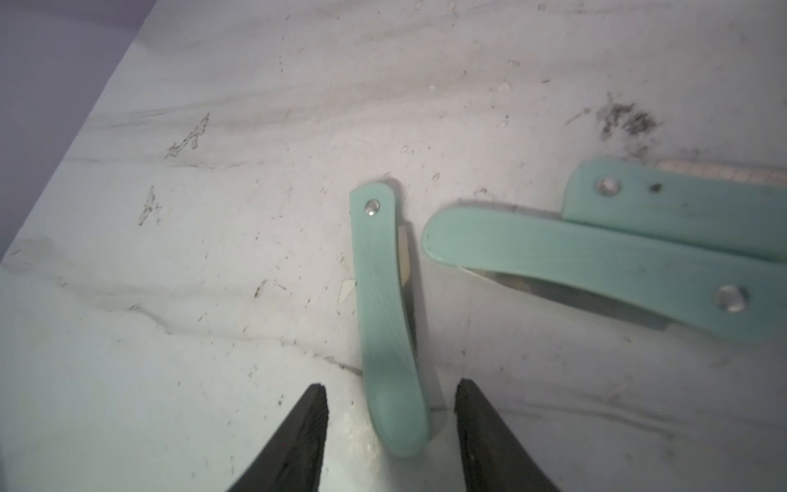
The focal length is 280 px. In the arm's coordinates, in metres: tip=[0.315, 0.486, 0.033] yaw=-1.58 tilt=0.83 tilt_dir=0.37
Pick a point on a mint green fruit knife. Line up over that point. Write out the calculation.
Mint green fruit knife: pixel (392, 383)
Where the gripper would land: (391, 398)
Offset right in the image ~ 0.000 m
Offset up in the image ~ 0.004 m
Image right, in the arm's axes = (cos(yaw), sin(yaw)) = (cos(-1.58), sin(-1.58)) = (-0.009, -1.000)
Image up, in the arm's axes = (-sin(yaw), cos(yaw)) = (1.000, -0.009)
Move = offset right * image right + offset up * image up = 0.000 * (-0.009, -1.000) + 0.004 * (1.000, -0.009) = (0.004, 0.000) m
New position = tip + move = (0.315, 0.486) + (0.004, 0.000) = (0.319, 0.486) m
Length of the move = sqrt(0.004**2 + 0.000**2) = 0.004 m
Lined up before moving (within 0.02 m)? 0.004 < 0.02, so yes
